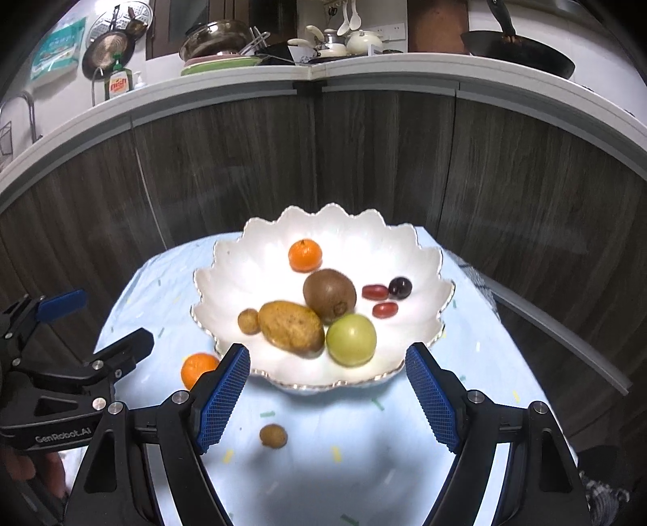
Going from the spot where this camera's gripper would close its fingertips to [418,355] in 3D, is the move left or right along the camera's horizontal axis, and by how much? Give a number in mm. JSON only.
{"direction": "right", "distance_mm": 39}

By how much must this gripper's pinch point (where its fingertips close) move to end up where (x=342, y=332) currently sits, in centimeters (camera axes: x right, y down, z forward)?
(1.3, 1.1, 8.6)

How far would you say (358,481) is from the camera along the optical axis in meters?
0.149

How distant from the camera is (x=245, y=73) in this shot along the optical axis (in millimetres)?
371

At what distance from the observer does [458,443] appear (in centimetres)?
5.7

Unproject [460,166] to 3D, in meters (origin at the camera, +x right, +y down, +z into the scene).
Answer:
(0.229, -0.191, 0.351)

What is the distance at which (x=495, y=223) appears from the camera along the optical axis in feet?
1.139

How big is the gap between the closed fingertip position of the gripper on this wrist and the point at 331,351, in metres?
0.098

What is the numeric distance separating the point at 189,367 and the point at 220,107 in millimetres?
499

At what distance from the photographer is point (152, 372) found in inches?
8.71

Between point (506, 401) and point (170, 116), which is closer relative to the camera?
point (506, 401)

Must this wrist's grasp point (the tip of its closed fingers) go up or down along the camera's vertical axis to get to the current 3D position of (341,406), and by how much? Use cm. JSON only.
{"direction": "down", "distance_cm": 8.0}

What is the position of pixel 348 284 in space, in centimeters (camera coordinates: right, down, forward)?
(2.3, 0.6, 25.9)

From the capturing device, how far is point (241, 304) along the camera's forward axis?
0.289 metres

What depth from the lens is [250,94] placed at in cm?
42.4

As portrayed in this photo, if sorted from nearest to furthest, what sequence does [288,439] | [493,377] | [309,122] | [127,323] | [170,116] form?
[288,439] < [493,377] < [127,323] < [170,116] < [309,122]

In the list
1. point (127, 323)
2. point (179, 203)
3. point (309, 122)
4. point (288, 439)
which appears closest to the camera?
point (288, 439)

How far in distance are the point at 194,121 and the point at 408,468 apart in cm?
62.8

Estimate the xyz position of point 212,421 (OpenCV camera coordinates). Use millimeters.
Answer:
(-40, 50, 70)

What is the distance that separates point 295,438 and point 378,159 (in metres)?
0.510

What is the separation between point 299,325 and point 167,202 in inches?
16.63

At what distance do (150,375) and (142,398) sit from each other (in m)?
0.032

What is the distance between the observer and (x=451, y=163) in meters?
0.362

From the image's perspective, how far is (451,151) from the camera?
34.9cm

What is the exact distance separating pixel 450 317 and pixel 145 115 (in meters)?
0.616

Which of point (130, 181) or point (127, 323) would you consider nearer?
point (127, 323)

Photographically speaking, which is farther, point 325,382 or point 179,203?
point 179,203
